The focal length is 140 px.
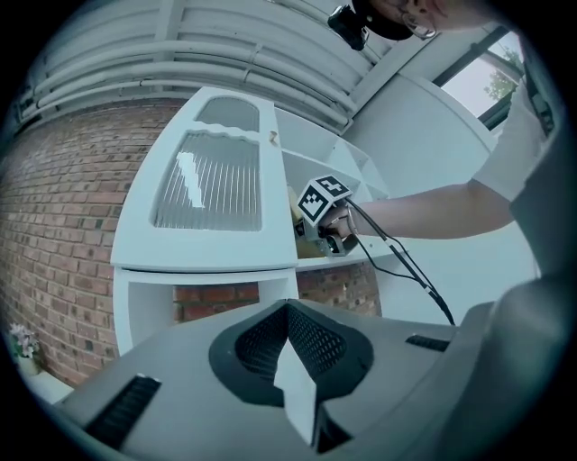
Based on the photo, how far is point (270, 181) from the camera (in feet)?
0.911

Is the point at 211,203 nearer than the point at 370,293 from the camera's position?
Yes

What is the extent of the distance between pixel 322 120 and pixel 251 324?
155.0cm

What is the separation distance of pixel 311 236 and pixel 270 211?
0.299 ft

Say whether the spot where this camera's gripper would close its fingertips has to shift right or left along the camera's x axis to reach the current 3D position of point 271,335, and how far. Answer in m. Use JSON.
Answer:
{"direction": "left", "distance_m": 0.020}

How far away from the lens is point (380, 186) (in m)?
0.717

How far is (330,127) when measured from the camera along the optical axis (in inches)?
44.81

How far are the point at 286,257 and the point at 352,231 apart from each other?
12.9 centimetres

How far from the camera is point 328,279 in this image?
2.194 feet

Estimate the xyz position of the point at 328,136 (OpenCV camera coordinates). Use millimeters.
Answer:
(213, -507, 631)

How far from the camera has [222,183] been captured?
9.26 inches

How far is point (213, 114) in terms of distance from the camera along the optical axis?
11.32 inches

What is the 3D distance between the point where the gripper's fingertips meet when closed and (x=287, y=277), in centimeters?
12.8

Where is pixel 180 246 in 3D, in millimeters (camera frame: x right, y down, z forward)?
(-155, 23, 164)

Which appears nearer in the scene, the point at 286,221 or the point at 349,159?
the point at 286,221

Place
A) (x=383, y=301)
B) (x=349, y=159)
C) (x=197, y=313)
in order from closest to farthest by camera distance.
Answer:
(x=197, y=313) → (x=349, y=159) → (x=383, y=301)

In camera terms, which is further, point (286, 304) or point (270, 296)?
point (270, 296)

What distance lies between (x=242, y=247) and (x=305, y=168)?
35.7 cm

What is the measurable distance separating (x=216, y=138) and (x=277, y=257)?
310mm

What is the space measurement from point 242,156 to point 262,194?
11.6 cm

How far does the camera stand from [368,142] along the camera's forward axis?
3.467ft

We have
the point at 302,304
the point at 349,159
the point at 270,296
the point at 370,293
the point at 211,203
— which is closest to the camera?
the point at 302,304

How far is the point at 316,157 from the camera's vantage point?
2.452ft

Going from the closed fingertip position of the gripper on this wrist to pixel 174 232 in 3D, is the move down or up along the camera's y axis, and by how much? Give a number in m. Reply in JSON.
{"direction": "up", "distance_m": 0.050}

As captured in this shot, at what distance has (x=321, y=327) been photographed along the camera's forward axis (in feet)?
0.216

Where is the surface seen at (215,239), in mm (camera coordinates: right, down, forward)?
(-112, 13, 191)

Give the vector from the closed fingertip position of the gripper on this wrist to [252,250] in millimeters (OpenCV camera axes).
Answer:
(-65, -21, 101)
